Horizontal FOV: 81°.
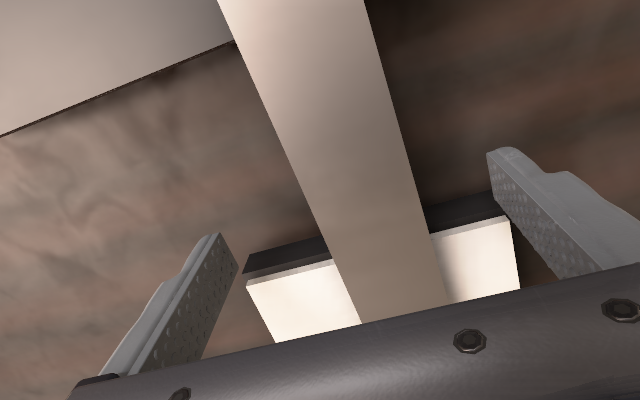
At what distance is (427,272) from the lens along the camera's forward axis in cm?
15.9

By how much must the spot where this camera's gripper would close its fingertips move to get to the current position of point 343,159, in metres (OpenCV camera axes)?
(-0.004, -0.021, -0.021)

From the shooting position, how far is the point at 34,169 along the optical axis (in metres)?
0.19

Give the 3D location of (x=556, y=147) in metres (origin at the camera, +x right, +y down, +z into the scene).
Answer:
(0.107, -0.024, 0.170)

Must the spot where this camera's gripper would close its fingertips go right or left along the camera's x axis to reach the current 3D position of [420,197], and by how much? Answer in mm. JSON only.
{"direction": "right", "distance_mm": 37}

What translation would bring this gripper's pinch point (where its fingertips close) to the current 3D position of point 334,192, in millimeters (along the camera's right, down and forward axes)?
(-7, -9, -14)

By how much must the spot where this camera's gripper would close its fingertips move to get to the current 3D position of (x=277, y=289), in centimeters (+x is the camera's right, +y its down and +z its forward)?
(-3.3, 3.7, 2.9)

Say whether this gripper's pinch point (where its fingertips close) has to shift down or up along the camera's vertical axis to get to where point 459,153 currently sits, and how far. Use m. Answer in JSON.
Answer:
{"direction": "up", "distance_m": 0.028}

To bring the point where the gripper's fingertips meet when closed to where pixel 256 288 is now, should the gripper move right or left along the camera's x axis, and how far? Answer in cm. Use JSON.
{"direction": "left", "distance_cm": 4.4}

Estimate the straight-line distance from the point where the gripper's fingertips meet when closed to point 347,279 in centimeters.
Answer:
2.9

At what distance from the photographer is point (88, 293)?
0.23 meters

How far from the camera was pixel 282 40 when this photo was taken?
11.5cm

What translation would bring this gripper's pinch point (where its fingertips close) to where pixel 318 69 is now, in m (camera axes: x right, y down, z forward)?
(-0.013, -0.048, -0.036)

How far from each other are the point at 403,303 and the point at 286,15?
0.12 meters

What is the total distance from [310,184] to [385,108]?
38mm

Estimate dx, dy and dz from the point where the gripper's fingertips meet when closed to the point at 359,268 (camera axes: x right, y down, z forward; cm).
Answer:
(0.4, 2.2, 0.3)

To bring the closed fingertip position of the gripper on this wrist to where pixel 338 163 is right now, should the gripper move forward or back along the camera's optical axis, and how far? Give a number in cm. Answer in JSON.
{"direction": "back", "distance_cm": 2.0}

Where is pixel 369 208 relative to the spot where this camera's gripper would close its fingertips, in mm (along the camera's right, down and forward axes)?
(6, -3, -11)

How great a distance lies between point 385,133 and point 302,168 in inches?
1.25

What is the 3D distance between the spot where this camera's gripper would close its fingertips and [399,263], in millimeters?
29
